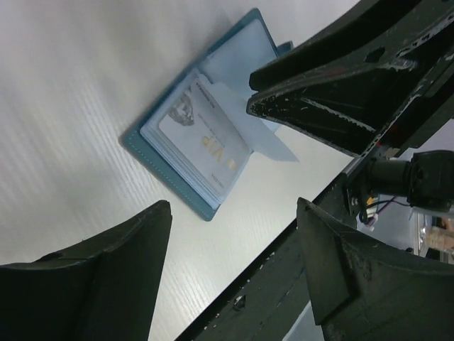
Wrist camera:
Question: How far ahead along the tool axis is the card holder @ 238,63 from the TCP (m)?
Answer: 0.137 m.

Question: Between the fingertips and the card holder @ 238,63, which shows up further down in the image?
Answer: The fingertips.

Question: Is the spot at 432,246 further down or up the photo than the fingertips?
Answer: Down.

